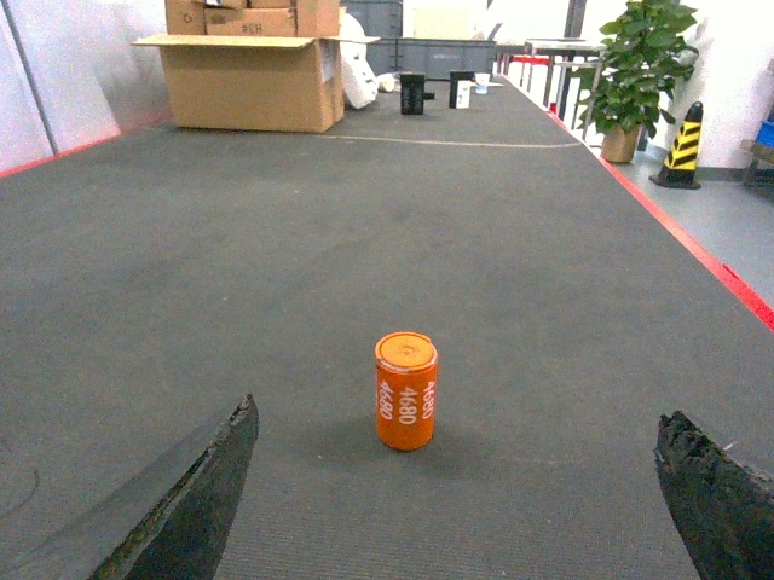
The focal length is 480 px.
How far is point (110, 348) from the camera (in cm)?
47.5
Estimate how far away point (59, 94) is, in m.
1.189
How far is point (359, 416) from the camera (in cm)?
39.8
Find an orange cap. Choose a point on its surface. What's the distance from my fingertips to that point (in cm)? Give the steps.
Where the fingertips would meet: pixel (436, 407), depth ≈ 10.1 cm
Orange cap: pixel (406, 389), depth ≈ 33.6 cm
Forward = object depth - fingertip depth = 33.6 - 10.1 = 23.5 cm
Right of the fingertips ≈ 0.0 cm
Down from the fingertips ≈ 4.1 cm
Total distance = √(forward² + right² + down²) = √(23.5² + 0.0² + 4.1²) = 23.9 cm
